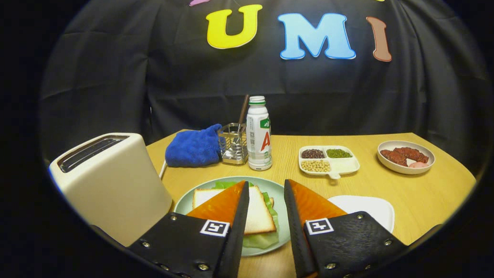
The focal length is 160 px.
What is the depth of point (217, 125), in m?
0.49
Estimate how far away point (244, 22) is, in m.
0.64
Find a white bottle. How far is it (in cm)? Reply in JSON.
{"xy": [259, 133], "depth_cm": 35.6}
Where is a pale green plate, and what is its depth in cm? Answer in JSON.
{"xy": [185, 203], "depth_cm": 20.6}
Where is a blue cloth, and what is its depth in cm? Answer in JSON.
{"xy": [195, 146], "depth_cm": 39.8}
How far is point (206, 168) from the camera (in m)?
0.38
